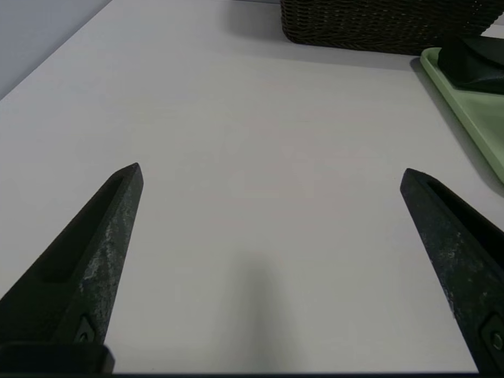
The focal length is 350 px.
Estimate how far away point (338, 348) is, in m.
0.173
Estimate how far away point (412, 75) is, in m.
0.402
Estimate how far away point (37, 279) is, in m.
0.073
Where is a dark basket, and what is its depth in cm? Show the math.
Pixel: (397, 21)
Edge pixels: (282, 22), (492, 22)
Apparent size = 492 - 282 = 210 px
Actual size ~ 23.9 cm
Depth = focal length * actual size / apparent size = 350 * 23.9 / 210 = 39.8 cm
